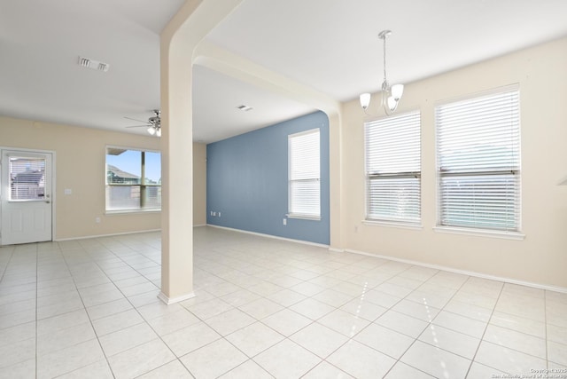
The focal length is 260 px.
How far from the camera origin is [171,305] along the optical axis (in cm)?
256

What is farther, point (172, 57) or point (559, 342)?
point (172, 57)

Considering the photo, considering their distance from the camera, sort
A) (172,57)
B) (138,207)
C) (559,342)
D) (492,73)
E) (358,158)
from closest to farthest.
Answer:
(559,342) → (172,57) → (492,73) → (358,158) → (138,207)

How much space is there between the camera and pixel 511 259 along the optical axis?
306cm

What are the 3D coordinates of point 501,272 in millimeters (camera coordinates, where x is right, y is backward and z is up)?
(2671, -3133, -1008)

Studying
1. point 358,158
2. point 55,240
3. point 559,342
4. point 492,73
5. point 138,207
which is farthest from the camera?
point 138,207

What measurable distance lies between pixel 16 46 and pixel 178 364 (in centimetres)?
363

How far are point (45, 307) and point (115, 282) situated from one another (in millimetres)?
723

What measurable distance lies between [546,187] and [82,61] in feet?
18.2

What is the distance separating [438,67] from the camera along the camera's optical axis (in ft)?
11.0

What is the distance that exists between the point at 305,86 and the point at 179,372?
145 inches

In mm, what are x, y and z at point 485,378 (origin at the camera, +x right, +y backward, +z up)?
(1231, -1558, -1147)

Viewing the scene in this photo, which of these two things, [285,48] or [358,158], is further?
[358,158]

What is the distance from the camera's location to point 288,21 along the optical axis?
2.45 m

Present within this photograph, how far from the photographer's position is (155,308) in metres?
2.51

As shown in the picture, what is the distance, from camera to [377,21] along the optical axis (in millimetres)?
2447

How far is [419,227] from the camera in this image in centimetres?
380

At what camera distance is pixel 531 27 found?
2539mm

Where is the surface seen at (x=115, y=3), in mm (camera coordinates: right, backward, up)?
(-1425, -2174, 1571)

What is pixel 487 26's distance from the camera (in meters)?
2.52

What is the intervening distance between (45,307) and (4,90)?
353 cm

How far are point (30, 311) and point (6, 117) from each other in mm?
5077

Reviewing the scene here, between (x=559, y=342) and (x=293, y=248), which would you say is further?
(x=293, y=248)
